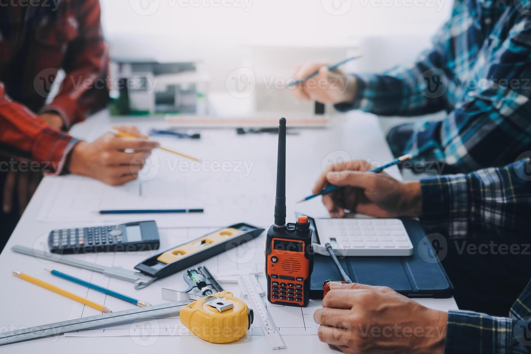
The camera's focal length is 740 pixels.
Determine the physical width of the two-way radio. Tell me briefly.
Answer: Best guess: 0.054 metres.
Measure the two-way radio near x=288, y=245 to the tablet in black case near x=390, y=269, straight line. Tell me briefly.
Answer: Approximately 0.173 metres.
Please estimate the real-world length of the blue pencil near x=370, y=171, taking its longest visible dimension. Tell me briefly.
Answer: around 0.192 metres
